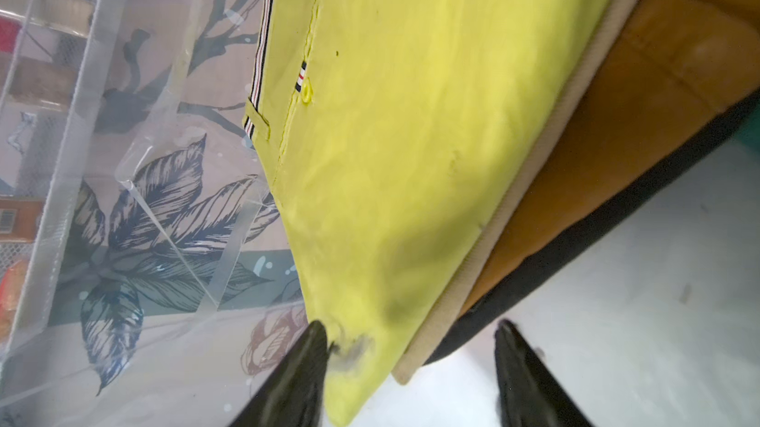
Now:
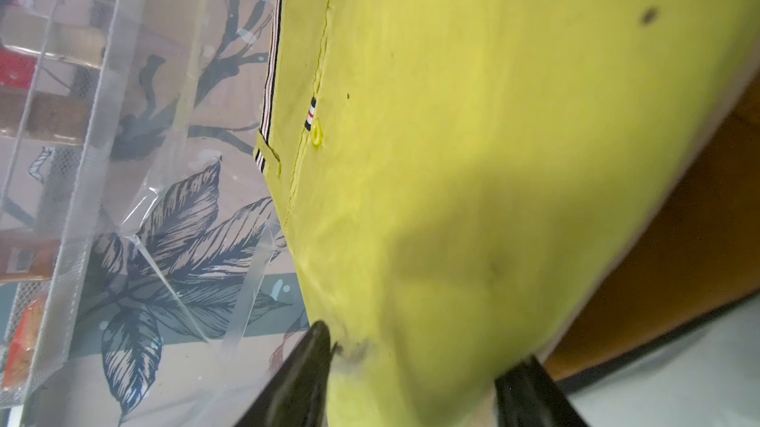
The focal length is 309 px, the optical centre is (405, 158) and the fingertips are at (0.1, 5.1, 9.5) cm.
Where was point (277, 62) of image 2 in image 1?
[268, 32]
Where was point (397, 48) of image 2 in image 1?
[381, 4]
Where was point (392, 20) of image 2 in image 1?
out of view
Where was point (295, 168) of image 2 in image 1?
[285, 128]
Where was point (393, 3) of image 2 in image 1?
out of view
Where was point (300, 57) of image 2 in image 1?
[291, 25]
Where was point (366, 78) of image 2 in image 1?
[354, 34]
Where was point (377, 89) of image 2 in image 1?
[364, 42]
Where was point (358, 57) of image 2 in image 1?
[347, 17]
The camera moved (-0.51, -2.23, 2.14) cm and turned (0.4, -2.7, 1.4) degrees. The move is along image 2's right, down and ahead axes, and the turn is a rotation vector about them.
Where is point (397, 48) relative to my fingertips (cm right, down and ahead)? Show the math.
In image 1: (381, 4)
Lens distortion: small, but non-square pixels can throw off triangulation
Depth by eye: about 10.2 cm
Right of the camera: about -0.3 cm
Down from the camera: about -3.4 cm
From the fingertips = (right, down, depth) - fingertips = (-0.3, -3.4, 10.2) - (0.1, 5.1, 9.5) = (-0.4, -8.5, 0.7) cm
If I closed now, would that point be between the fingertips? no
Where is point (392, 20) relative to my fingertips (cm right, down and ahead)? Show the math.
In image 1: out of view, so can't triangulate
Depth by eye: about 10.5 cm
Right of the camera: about -0.4 cm
Down from the camera: about -4.4 cm
From the fingertips = (right, down, depth) - fingertips = (-0.4, -4.4, 10.5) - (0.1, 5.1, 9.5) = (-0.5, -9.5, 1.0) cm
If I closed now, would that point be between the fingertips? no
